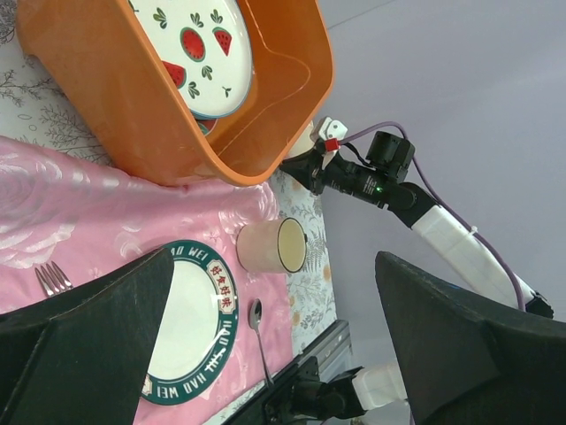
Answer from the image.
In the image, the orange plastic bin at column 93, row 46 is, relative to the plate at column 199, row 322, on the left.
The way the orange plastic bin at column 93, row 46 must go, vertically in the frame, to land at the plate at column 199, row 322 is down.
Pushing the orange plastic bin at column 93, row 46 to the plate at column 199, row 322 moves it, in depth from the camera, farther
